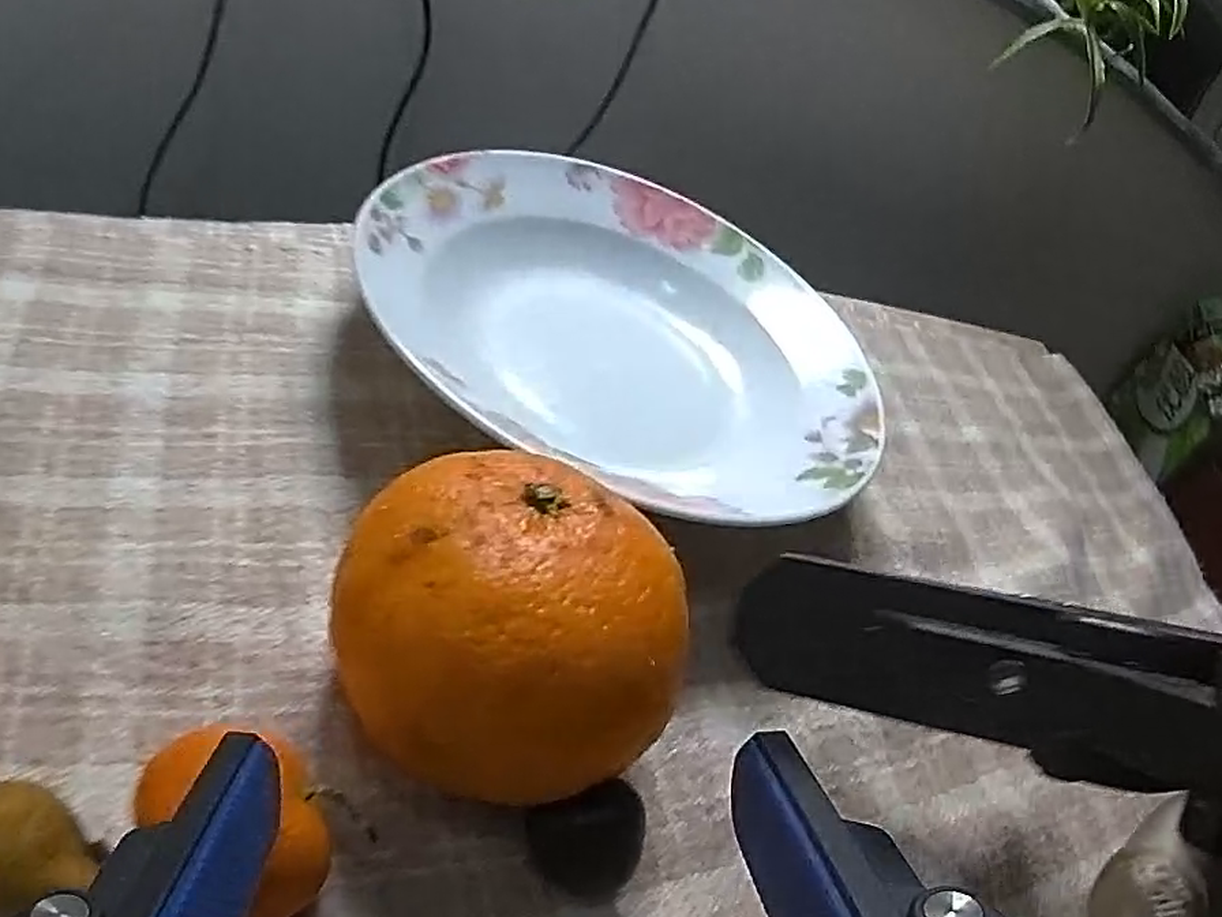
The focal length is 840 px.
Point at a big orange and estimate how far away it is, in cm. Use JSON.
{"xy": [512, 628], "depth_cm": 13.9}
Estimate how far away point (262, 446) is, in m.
0.213
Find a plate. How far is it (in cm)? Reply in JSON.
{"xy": [846, 455], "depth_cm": 23.8}
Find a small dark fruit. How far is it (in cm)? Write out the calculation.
Position in the image: (587, 837)
Edge pixels: (533, 867), (645, 827)
Size in pixels = √((645 − 533)² + (867 − 827)²) = 119 px
True size ≈ 2.4 cm
Distance = focal length × true size ÷ size in pixels = 840 × 2.4 ÷ 119 = 16.9 cm
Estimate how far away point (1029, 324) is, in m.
0.614
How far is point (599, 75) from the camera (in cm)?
39.3
